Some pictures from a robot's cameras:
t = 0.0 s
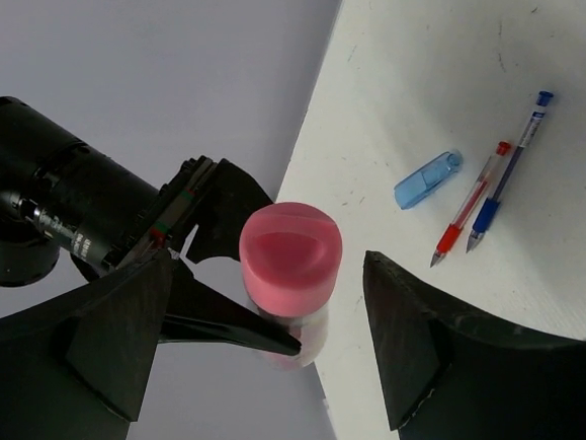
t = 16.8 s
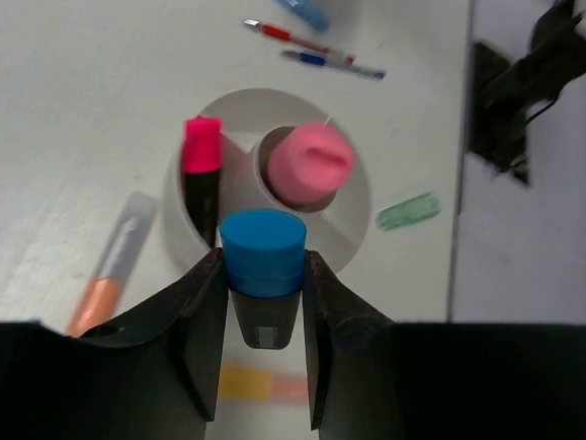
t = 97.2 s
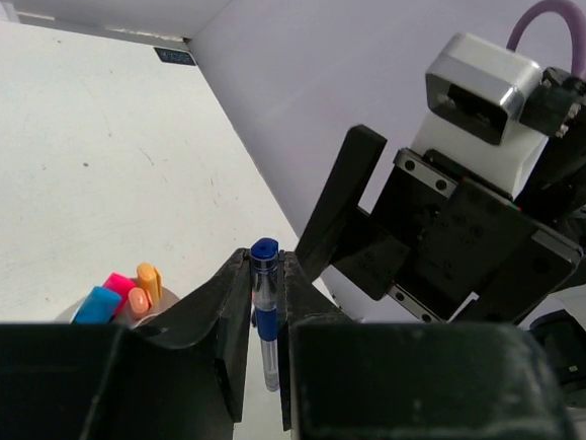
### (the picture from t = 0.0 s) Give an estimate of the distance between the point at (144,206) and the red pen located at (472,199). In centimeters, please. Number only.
25.7

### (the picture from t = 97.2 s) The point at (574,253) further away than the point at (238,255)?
yes

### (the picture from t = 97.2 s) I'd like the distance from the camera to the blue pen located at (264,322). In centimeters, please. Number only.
16.7

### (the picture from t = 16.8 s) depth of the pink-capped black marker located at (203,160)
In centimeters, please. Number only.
24.5

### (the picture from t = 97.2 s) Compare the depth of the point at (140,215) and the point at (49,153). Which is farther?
point at (140,215)

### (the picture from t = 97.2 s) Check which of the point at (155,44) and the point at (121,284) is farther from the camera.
point at (155,44)

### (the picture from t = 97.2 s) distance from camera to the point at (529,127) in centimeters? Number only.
17.9

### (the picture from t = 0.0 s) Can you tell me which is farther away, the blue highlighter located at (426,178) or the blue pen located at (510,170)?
blue highlighter

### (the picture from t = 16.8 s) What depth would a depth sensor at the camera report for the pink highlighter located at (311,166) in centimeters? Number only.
22.0

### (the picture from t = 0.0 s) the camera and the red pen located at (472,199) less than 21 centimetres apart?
no

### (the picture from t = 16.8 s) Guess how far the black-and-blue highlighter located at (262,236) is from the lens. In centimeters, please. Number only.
12.7

